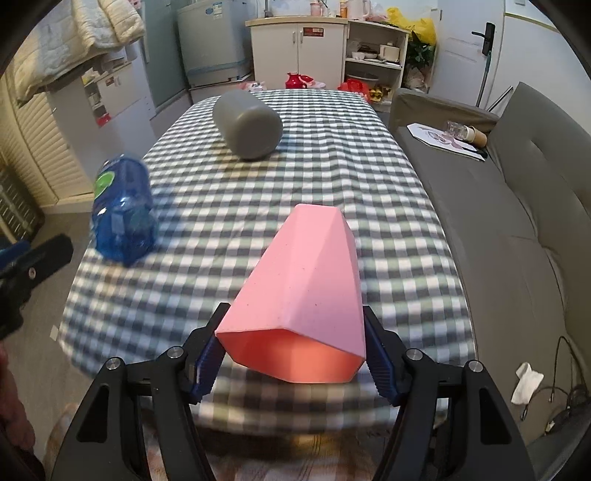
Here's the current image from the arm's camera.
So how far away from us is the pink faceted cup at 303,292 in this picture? 8.5 cm.
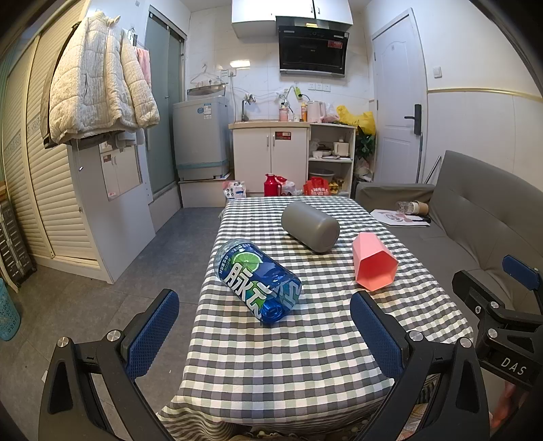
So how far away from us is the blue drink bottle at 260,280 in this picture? 22.0 cm.
